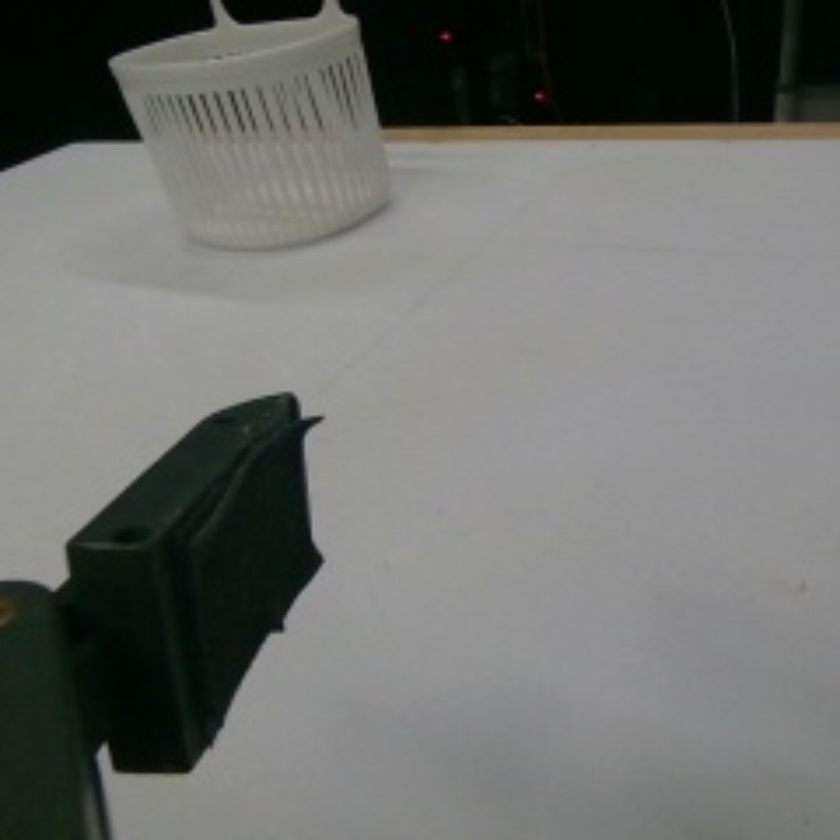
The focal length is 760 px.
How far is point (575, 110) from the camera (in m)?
1.918
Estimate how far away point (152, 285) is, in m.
0.384
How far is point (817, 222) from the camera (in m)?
0.337
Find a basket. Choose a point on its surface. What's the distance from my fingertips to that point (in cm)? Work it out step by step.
Where the fingertips would meet: at (580, 463), depth ≈ 11.2 cm
Basket: at (257, 148), depth ≈ 36.4 cm
Forward = object depth - fingertip depth = 36.4 - 11.2 = 25.2 cm
Right of the fingertips ≈ -13.5 cm
Down from the fingertips ≈ -13.6 cm
Total distance = √(forward² + right² + down²) = √(25.2² + (-13.5)² + (-13.6)²) = 31.7 cm
